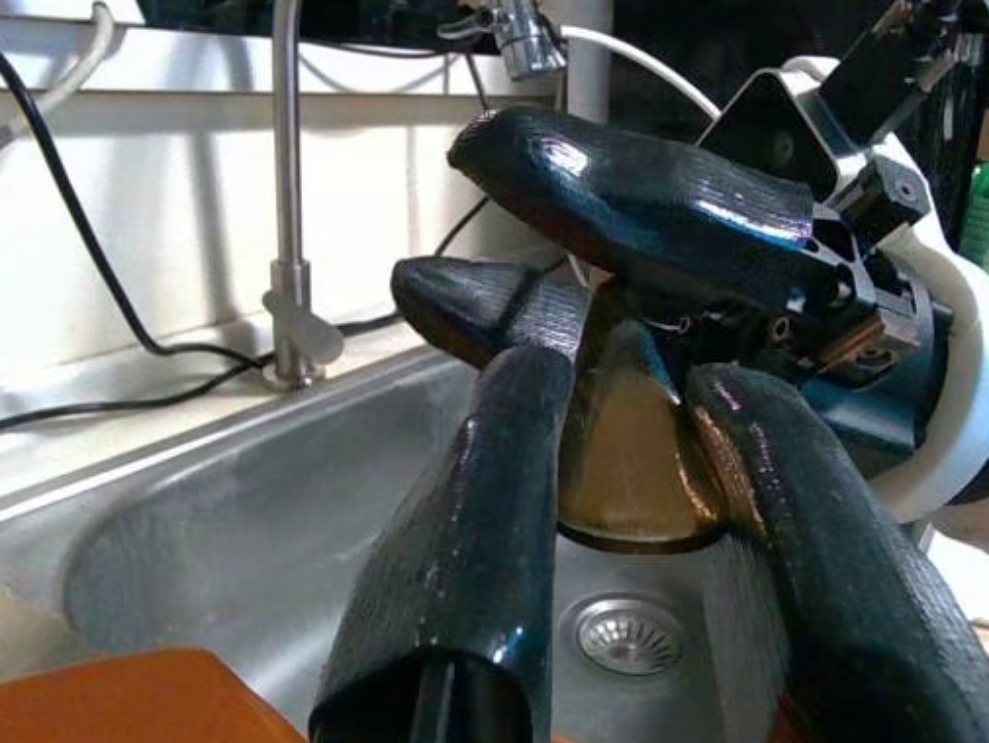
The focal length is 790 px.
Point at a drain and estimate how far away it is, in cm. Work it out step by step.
Location: (629, 636)
Opposite edges: (576, 637), (682, 637)
Size in the image = 682 − 576 = 106 px
Real size ≈ 8.4 cm
Distance from the camera = focal length × real size / size in the image = 790 × 8.4 / 106 = 62.6 cm
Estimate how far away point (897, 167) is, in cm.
17.6
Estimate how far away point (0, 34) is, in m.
0.399
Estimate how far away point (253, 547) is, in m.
0.497
